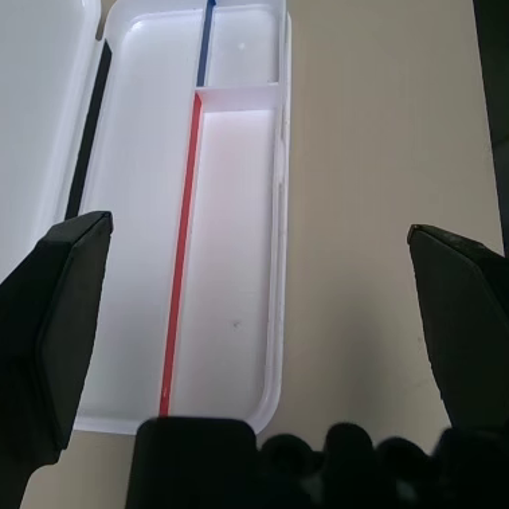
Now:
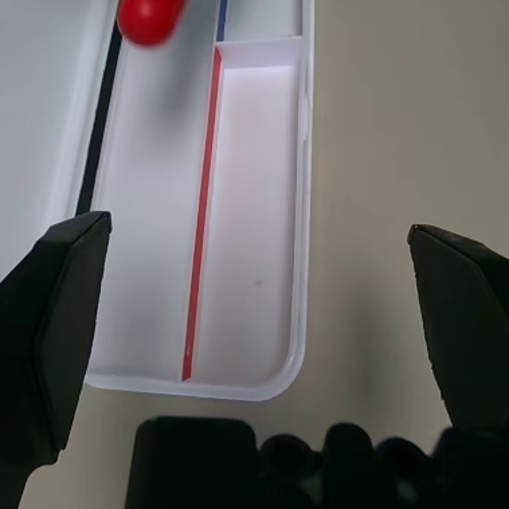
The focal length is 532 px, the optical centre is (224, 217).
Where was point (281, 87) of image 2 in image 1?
[258, 132]
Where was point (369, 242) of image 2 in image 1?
[344, 283]
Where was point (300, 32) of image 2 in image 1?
[277, 79]
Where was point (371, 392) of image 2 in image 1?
hidden
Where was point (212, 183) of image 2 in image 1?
[191, 224]
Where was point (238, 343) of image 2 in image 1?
[215, 384]
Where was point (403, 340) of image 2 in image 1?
[377, 381]
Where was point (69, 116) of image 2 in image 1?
[52, 158]
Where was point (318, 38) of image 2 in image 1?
[295, 84]
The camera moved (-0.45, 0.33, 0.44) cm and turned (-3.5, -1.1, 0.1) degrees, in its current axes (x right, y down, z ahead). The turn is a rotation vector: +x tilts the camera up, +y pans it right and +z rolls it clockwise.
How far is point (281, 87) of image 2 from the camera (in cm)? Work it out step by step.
In image 1: (258, 132)
Lens distortion: small
Without the rotation = (258, 132) rotated by (3.5, 1.1, -0.1) degrees = (269, 98)
Parallax in x = 269 − 281 = -12 px
Pixels from centre = 269 − 224 = 45 px
Depth = (focal length × move right − pixels from centre × move ahead) ÷ parallax = (532 × (-0.45) − 45 × 0.44) ÷ (-12) = (-239.4 − 19.8) ÷ (-12) = -259.2 ÷ (-12) = 21.6 cm
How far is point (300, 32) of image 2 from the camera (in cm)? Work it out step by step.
In image 1: (277, 79)
Lens distortion: small
Without the rotation = (277, 79) rotated by (3.5, 1.1, -0.1) degrees = (288, 43)
Parallax in x = 288 − 300 = -12 px
Pixels from centre = 288 − 224 = 64 px
Depth = (focal length × move right − pixels from centre × move ahead) ÷ parallax = (532 × (-0.45) − 64 × 0.44) ÷ (-12) = (-239.4 − 28.16) ÷ (-12) = -267.56 ÷ (-12) = 22.3 cm
